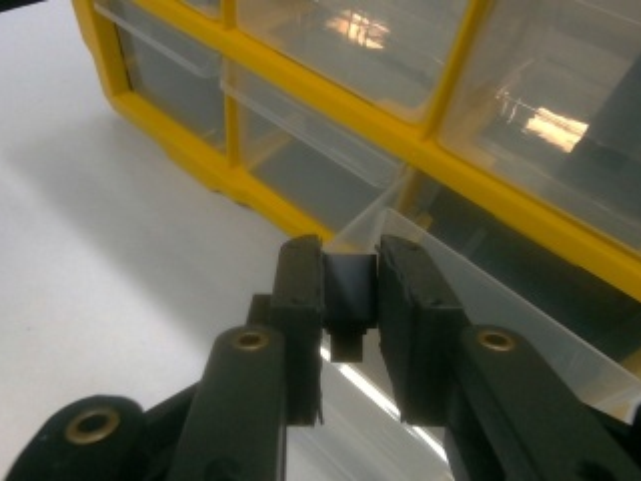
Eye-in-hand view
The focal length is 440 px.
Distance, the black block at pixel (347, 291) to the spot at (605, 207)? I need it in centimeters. about 11.7 centimeters
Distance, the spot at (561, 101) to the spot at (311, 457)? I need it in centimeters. about 19.0 centimeters
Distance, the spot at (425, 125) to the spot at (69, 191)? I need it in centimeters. about 25.0 centimeters
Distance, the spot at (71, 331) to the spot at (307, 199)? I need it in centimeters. about 15.6 centimeters
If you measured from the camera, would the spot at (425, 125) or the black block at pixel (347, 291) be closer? the black block at pixel (347, 291)
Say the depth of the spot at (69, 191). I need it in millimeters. about 300 millimeters
